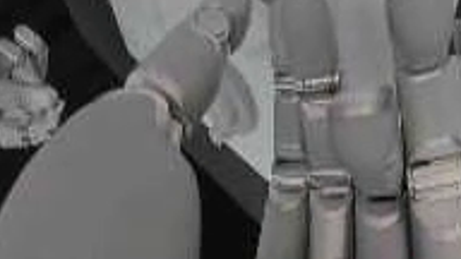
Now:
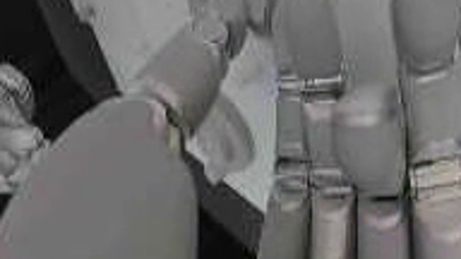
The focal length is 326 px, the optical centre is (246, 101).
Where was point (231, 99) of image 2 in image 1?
[237, 67]
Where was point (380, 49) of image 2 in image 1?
[374, 38]
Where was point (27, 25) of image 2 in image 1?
out of view
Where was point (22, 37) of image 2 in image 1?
out of view
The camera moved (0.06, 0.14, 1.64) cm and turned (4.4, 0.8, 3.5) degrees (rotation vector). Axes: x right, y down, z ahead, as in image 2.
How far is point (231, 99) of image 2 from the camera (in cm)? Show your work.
Match in image 1: (237, 67)
Lens distortion: too large to triangulate
Depth by eye ≈ 21.6 cm
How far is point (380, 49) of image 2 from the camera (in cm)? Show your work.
Match in image 1: (374, 38)
Lens distortion: too large to triangulate
Depth by eye ≈ 12.0 cm
